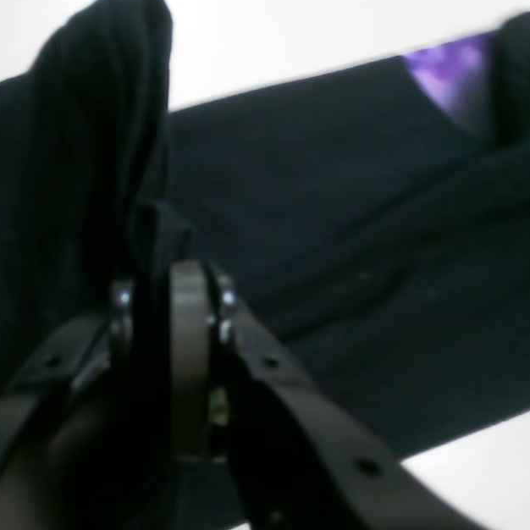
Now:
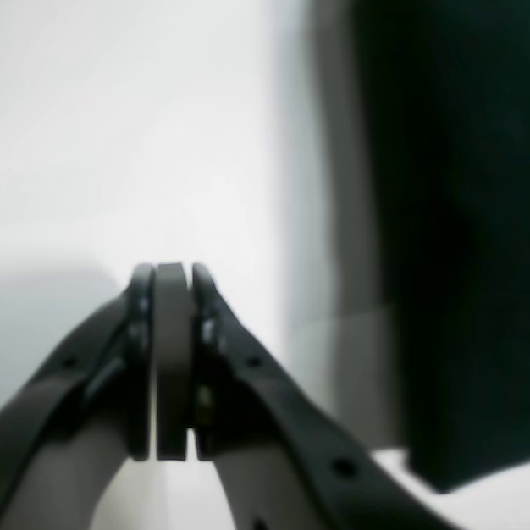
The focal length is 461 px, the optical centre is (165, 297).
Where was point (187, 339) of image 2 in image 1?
on the gripper
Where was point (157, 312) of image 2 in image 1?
on the gripper
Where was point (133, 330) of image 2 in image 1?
on the gripper
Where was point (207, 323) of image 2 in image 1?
on the gripper
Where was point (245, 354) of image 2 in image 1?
on the gripper
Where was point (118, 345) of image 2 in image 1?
on the gripper
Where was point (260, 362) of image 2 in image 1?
on the gripper
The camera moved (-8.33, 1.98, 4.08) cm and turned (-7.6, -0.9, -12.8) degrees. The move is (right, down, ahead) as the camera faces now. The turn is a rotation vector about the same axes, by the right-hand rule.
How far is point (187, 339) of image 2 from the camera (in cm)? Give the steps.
Same point in image 1: it moves with the camera, so can't triangulate
Depth by eye ≈ 9.7 cm
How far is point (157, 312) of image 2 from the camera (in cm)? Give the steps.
Same point in image 1: it moves with the camera, so can't triangulate
Depth by eye ≈ 10.1 cm
